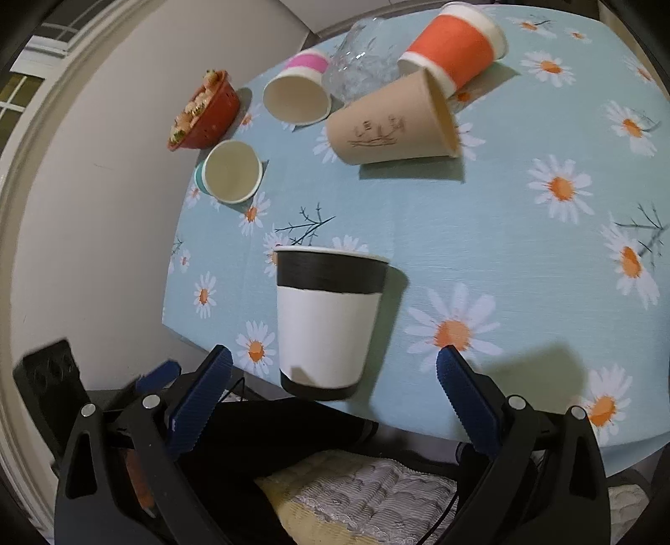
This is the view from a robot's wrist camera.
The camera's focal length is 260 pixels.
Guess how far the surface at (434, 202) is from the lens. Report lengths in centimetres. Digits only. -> 17.3
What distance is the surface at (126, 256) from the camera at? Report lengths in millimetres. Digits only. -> 533
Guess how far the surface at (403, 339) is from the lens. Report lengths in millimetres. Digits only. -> 171
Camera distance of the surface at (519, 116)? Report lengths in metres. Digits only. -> 0.135
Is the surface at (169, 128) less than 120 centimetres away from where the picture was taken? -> yes
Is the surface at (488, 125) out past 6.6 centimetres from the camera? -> yes
